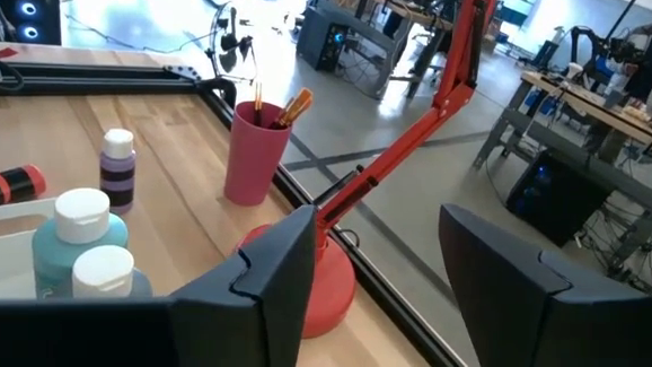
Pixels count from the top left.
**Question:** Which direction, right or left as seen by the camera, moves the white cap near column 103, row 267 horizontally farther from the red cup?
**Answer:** left

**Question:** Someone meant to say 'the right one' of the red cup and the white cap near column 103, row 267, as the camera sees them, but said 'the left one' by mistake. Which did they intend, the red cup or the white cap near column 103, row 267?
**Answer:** the red cup

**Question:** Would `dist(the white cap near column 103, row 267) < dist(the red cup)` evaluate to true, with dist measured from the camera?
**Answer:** yes

